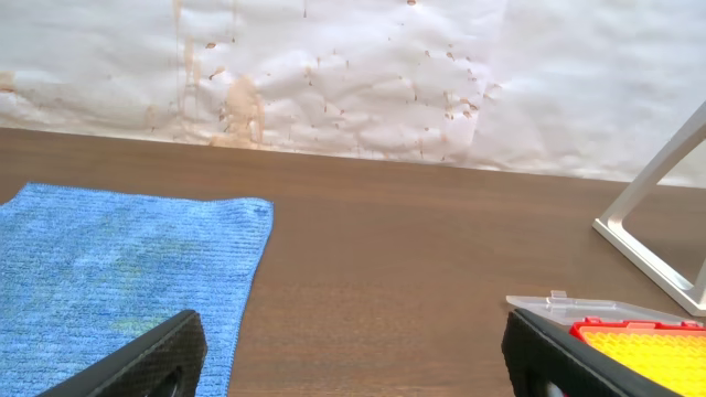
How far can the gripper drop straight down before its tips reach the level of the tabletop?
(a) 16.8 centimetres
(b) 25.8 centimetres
a
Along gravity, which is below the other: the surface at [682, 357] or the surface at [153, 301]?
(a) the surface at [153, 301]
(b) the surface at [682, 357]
a
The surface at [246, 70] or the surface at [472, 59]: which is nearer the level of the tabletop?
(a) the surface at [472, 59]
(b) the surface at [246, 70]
b
